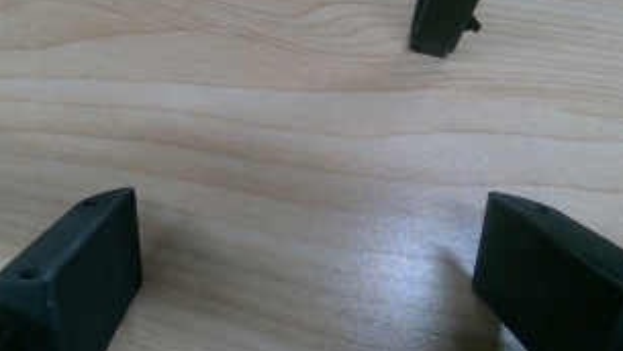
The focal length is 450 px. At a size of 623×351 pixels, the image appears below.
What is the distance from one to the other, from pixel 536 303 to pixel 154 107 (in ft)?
0.178

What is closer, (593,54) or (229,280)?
(229,280)

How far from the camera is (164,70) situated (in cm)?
6.9

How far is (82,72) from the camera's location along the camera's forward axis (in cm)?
6.7

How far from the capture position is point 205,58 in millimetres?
71

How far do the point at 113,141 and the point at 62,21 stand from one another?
0.028 m

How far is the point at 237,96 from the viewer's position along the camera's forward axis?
68mm

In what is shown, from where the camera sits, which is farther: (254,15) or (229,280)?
(254,15)

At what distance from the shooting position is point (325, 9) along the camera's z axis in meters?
0.079

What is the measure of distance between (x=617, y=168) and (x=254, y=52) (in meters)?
0.056

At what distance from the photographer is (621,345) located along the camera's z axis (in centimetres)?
3.4

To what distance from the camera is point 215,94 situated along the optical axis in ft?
0.221

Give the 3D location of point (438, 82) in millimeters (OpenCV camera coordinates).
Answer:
(20, -15, 72)

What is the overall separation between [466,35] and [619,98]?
0.081 feet

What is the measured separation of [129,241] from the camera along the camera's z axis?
4.5 centimetres

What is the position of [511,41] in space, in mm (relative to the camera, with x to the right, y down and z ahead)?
(33, -22, 78)

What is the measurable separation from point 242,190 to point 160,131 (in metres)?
0.016

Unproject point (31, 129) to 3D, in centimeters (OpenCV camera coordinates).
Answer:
(-4.1, -0.7, 6.1)

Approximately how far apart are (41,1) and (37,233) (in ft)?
0.151

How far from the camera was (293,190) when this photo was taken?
60 mm
